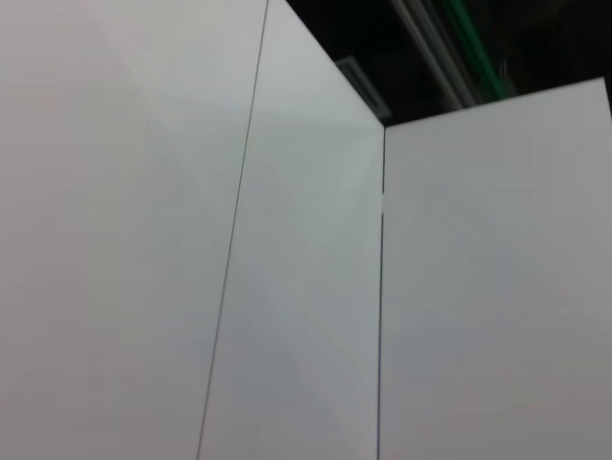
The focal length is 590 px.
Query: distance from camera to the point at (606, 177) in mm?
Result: I'd say 991 mm.
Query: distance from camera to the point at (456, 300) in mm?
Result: I'd say 1016 mm.
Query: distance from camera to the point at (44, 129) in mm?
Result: I'd say 515 mm.
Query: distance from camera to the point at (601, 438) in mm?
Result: I'd say 809 mm.
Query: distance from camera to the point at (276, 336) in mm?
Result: I'd say 759 mm.
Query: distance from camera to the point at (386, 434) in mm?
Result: I'd say 956 mm.
